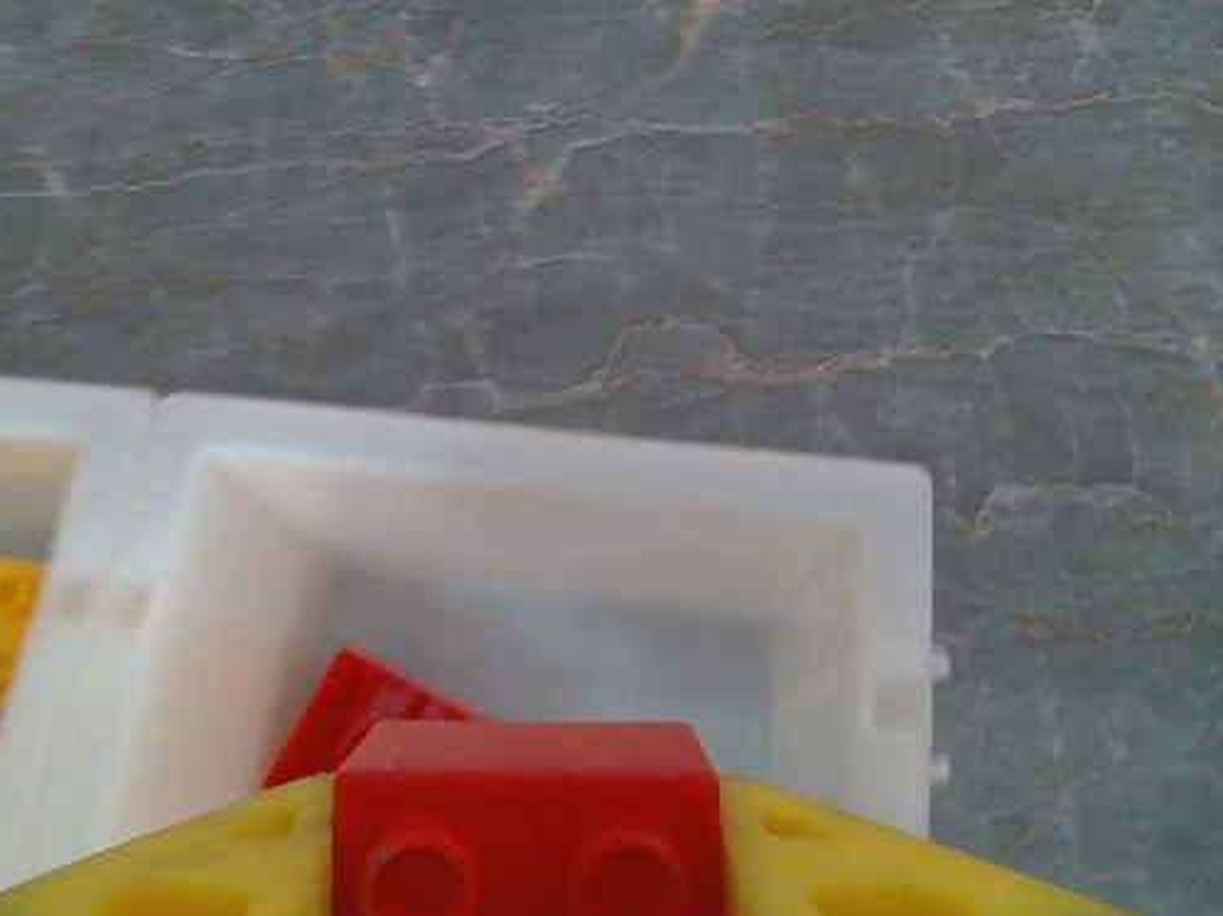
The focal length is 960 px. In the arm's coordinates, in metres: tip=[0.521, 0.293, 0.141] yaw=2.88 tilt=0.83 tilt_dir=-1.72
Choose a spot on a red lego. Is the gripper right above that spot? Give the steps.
Red lego: at (531, 870)
Spot straight below the gripper: (536, 824)
Gap right in the picture ≈ 0.002 m
Gap up in the picture ≈ -0.004 m
Picture right, in the arm's axes = (cos(yaw), sin(yaw)) = (cos(2.88), sin(2.88)) = (-0.966, 0.259)
Picture up, in the arm's axes = (-sin(yaw), cos(yaw)) = (-0.259, -0.966)
Move = gap right × picture right + gap up × picture up = 0.002 × (-0.966, 0.259) + (-0.004) × (-0.259, -0.966) = (-0.001, 0.004) m
Target = tip + move = (0.521, 0.293) + (-0.001, 0.004) = (0.520, 0.297) m
Length of the move = √((-0.001)² + 0.004²) = 0.004 m
Lined up (within 0.02 m)? 0.004 < 0.02, so yes
